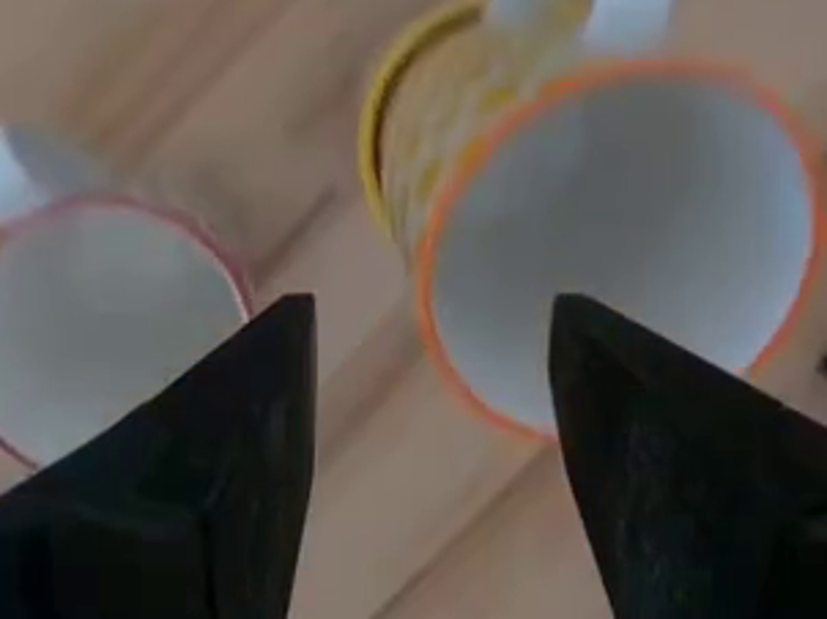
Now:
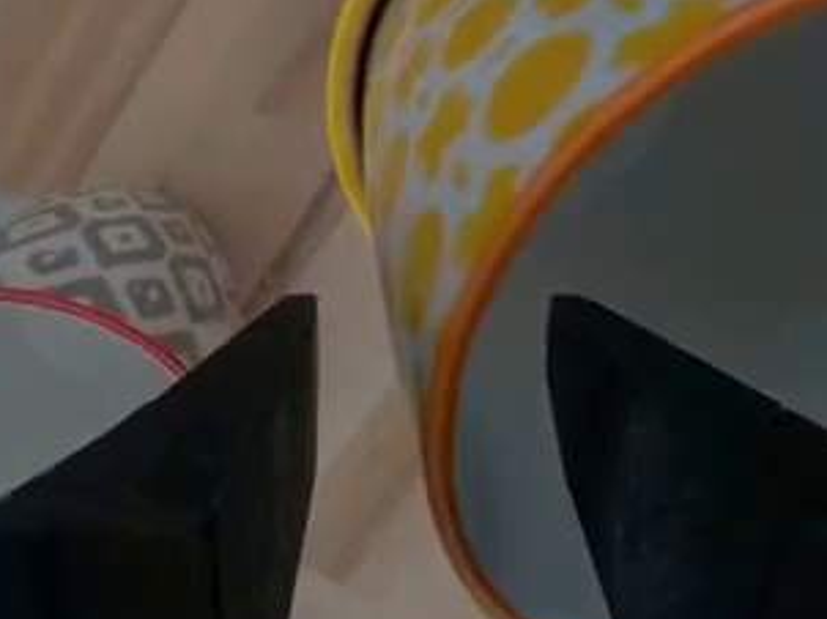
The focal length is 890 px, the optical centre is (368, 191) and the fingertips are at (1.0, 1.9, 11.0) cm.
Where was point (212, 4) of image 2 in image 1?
[268, 48]
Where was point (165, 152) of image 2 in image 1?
[215, 147]
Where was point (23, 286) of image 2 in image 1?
[146, 206]
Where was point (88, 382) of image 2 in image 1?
[174, 285]
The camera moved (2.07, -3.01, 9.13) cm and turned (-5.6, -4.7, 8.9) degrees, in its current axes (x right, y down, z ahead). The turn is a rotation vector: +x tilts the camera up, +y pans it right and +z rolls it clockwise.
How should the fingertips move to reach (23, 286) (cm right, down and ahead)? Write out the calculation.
In image 1: (146, 206)
Lens distortion: small
Without the rotation = (146, 206) rotated by (5.6, 4.7, -8.9) degrees = (220, 148)
Disparity in x = 220 − 23 = 197 px
Pixels from centre = 220 − 368 = -148 px
Depth = (focal length × move right − pixels from centre × move ahead) / disparity = (890 × 2.07 − (-148) × 9.13) / 197 = (1842.3 − (-1351.24)) / 197 = 3193.54 / 197 = 16.2 cm
Right of the camera = (x − centre x) × depth / focal length = (23 − 368) × 16.2 / 890 = -6.3 cm
Down from the camera = (y − centre y) × depth / focal length = (286 − 191) × 16.2 / 890 = 1.7 cm
From the fingertips = (right, down, depth) − fingertips = (-6.3, 1.7, 16.2) − (1.0, 1.9, 11.0) = (-7.3, -0.2, 5.2) cm
Between the fingers? no
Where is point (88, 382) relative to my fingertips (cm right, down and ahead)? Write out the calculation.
In image 1: (174, 285)
Lens distortion: small
Without the rotation = (174, 285) rotated by (5.6, 4.7, -8.9) degrees = (260, 220)
Disparity in x = 260 − 88 = 172 px
Pixels from centre = 260 − 368 = -108 px
Depth = (focal length × move right − pixels from centre × move ahead) / disparity = (890 × 2.07 − (-108) × 9.13) / 172 = (1842.3 − (-986.04)) / 172 = 2828.34 / 172 = 16.4 cm
Right of the camera = (x − centre x) × depth / focal length = (88 − 368) × 16.4 / 890 = -5.2 cm
Down from the camera = (y − centre y) × depth / focal length = (382 − 191) × 16.4 / 890 = 3.5 cm
From the fingertips = (right, down, depth) − fingertips = (-5.2, 3.5, 16.4) − (1.0, 1.9, 11.0) = (-6.2, 1.6, 5.4) cm
Between the fingers? no
